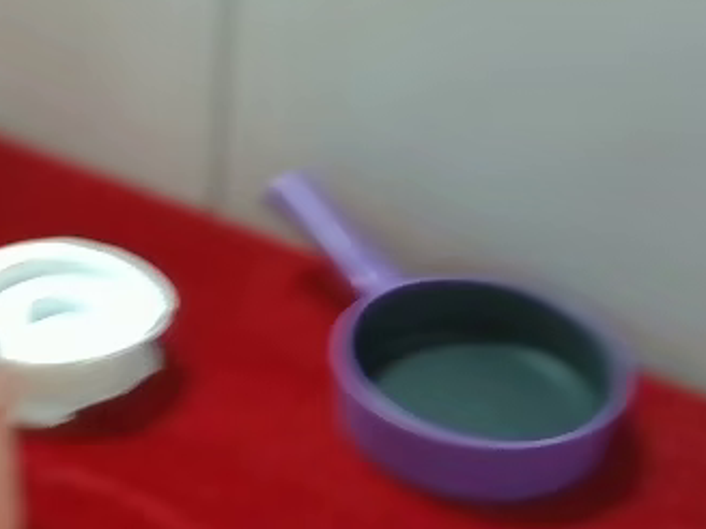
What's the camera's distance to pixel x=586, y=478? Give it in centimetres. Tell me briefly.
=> In camera coordinates, pixel x=586, y=478 has a depth of 63.0 centimetres.
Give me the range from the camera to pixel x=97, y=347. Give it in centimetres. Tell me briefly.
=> The distance between the lens and pixel x=97, y=347 is 62.1 centimetres.
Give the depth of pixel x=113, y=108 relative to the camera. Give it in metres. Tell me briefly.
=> Pixel x=113, y=108 has a depth from the camera of 0.812 metres.
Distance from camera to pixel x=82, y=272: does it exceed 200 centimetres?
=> no
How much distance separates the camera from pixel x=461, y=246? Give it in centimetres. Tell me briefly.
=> The camera sees pixel x=461, y=246 at a depth of 74.3 centimetres.
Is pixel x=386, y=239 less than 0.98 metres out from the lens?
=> yes
